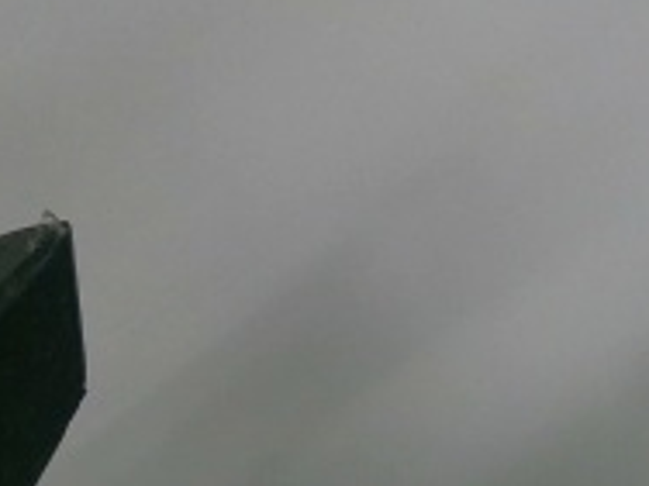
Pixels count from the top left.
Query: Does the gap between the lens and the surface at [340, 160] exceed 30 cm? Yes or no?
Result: No.
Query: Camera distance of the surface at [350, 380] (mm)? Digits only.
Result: 148
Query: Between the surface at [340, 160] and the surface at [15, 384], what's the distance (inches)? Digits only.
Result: 3.6
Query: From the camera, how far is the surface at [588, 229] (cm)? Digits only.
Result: 15.1
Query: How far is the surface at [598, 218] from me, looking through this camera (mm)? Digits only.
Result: 151
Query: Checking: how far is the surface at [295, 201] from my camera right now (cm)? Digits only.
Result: 15.6
